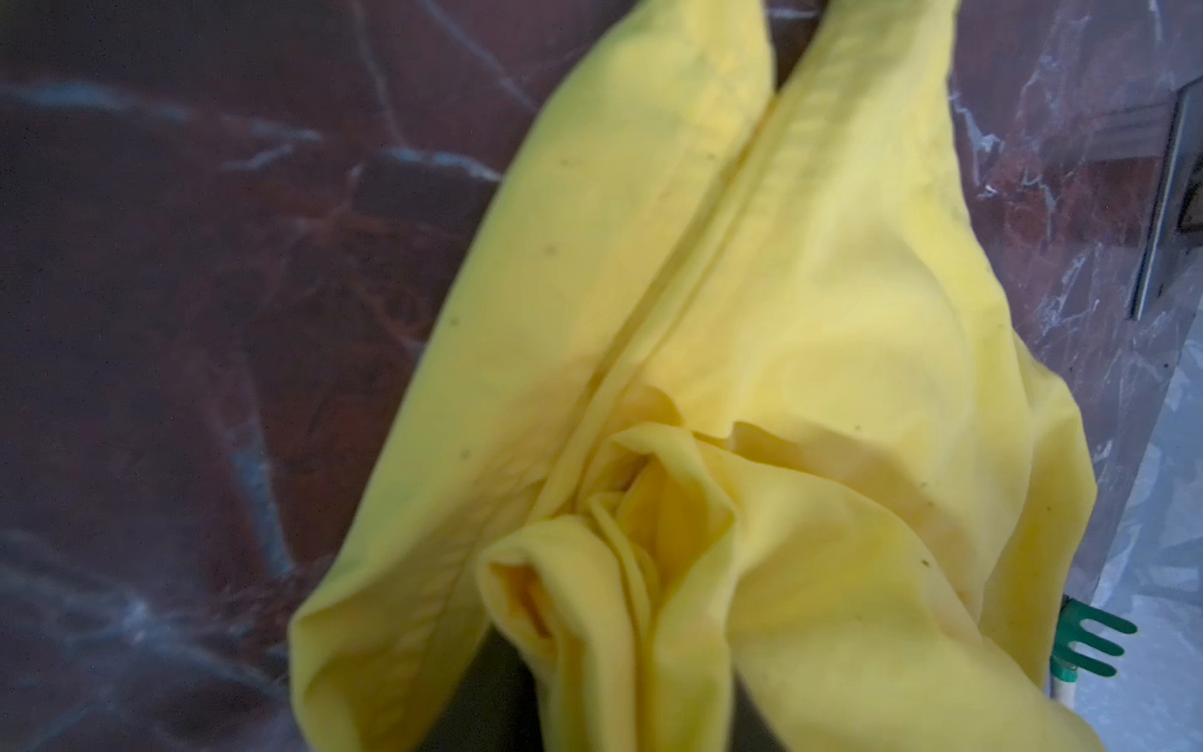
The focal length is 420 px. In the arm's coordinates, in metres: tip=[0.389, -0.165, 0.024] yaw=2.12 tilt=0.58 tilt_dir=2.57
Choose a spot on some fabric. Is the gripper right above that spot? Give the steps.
Fabric: pixel (687, 267)
Spot straight below the gripper: (574, 580)
Gap right in the picture ~ 0.021 m
Gap up in the picture ~ 0.071 m
Picture right, in the arm's axes = (cos(yaw), sin(yaw)) = (cos(2.12), sin(2.12)) = (-0.522, 0.853)
Picture up, in the arm's axes = (-sin(yaw), cos(yaw)) = (-0.853, -0.522)
Move = gap right * picture right + gap up * picture up = 0.021 * (-0.522, 0.853) + 0.071 * (-0.853, -0.522) = (-0.072, -0.019) m
Goal = tip + move = (0.389, -0.165) + (-0.072, -0.019) = (0.317, -0.184) m
Distance to move = sqrt((-0.072)**2 + (-0.019)**2) = 0.074 m
Lined up (within 0.02 m)? 0.074 >= 0.02, so no
